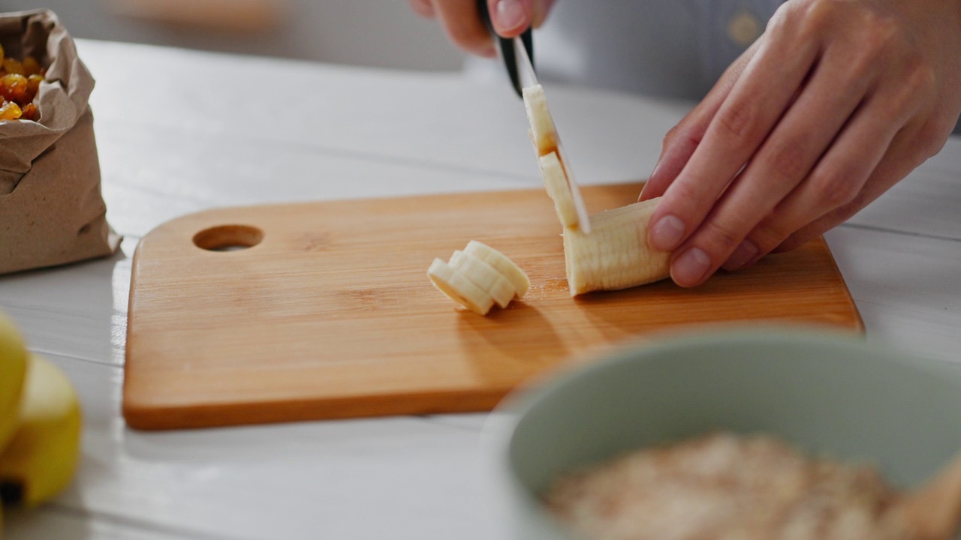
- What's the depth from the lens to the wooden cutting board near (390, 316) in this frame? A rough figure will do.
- about 55 cm
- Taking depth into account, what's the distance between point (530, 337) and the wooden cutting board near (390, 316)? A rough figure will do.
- about 6 cm
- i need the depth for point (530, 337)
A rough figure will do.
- about 54 cm
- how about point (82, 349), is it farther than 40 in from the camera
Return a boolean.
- false
